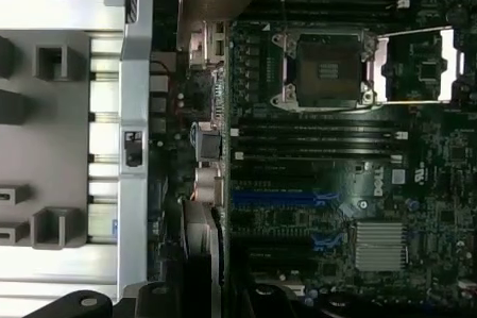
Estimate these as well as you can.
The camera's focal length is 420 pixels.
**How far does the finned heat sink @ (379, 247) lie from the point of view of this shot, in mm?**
Somewhere near 375 millimetres.

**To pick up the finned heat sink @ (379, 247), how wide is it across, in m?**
It's about 0.044 metres across.

